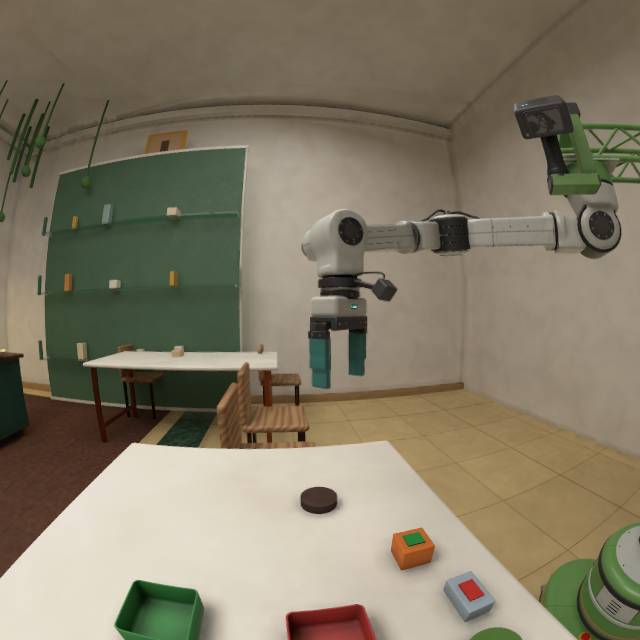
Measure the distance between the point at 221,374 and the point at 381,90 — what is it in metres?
4.324

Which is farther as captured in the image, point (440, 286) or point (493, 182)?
point (440, 286)

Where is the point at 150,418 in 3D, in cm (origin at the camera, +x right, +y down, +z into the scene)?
(-188.0, 109.3, 284.2)

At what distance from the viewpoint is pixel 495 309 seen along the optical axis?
3.415 m

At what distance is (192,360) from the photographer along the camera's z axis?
243.2 cm

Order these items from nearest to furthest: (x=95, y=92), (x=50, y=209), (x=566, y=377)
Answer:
(x=566, y=377)
(x=95, y=92)
(x=50, y=209)

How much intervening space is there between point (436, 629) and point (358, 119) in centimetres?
492.4

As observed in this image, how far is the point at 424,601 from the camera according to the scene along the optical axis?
0.278m

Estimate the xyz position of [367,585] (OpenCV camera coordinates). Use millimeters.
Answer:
(73, 406, 328)

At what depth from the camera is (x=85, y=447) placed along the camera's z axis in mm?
1904

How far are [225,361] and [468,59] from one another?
441.9 cm

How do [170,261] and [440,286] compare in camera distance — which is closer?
[170,261]

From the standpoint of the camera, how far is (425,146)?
3.987m

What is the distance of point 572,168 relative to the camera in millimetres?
437

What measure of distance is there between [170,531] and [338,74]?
14.689ft

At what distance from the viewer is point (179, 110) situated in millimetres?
3323

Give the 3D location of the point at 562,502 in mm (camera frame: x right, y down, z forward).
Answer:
(1506, 1133, 1181)

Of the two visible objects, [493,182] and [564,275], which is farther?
[493,182]

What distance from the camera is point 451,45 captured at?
2.208 m

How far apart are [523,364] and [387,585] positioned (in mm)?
3403

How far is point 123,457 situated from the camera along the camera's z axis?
2.224ft

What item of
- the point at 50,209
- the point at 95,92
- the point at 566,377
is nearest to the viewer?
the point at 566,377

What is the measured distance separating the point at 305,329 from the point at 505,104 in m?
4.005
